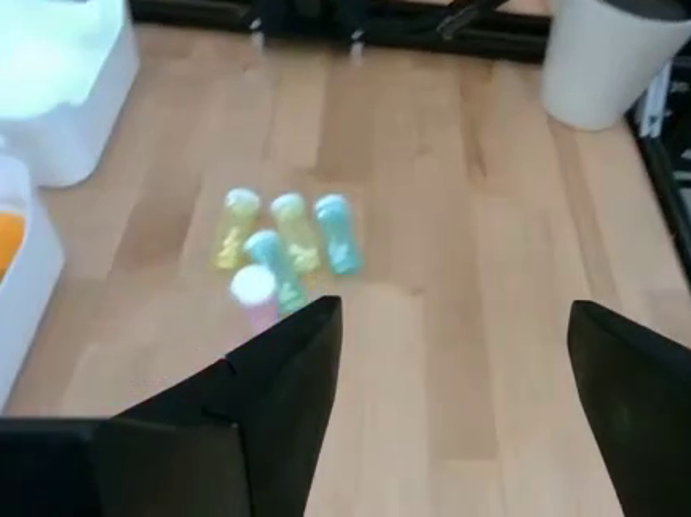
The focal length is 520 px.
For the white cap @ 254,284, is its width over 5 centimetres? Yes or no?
No.

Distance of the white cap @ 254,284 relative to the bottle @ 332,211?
10.8 centimetres.

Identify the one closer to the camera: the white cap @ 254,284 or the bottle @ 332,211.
The white cap.

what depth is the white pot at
46.1 centimetres.

